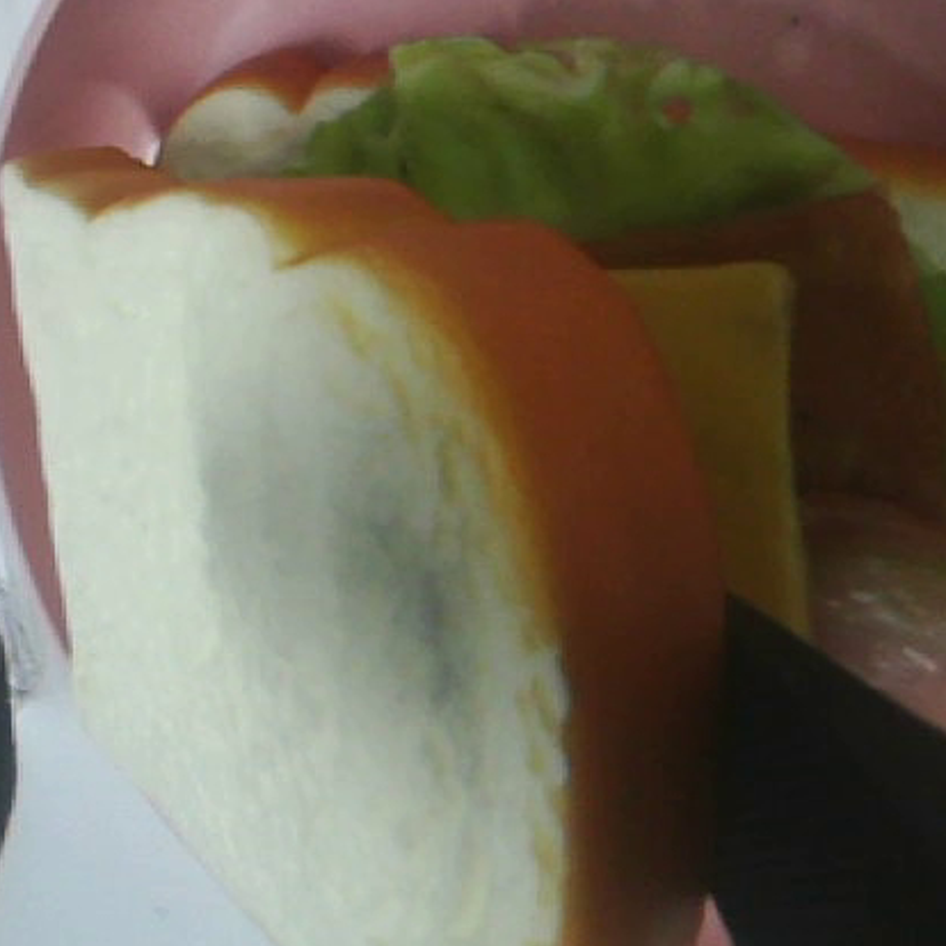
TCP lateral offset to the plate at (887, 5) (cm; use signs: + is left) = -7
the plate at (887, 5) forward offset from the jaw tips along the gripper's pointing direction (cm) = 5
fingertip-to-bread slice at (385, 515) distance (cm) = 3
